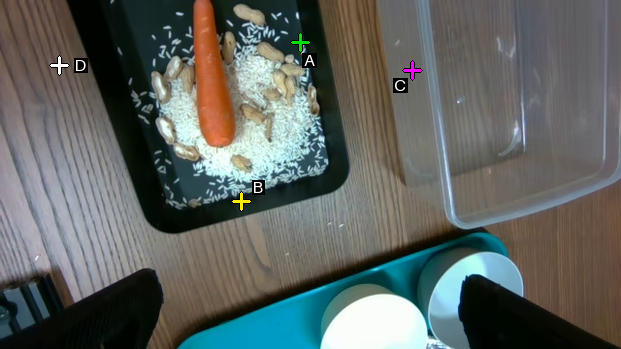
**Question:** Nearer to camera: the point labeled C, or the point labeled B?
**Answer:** point labeled C

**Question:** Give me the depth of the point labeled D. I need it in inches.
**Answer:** 10.5

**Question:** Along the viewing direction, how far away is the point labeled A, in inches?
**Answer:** 11.7

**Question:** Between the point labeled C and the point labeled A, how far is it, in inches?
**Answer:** 4.2

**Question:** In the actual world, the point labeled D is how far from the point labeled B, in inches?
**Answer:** 7.7

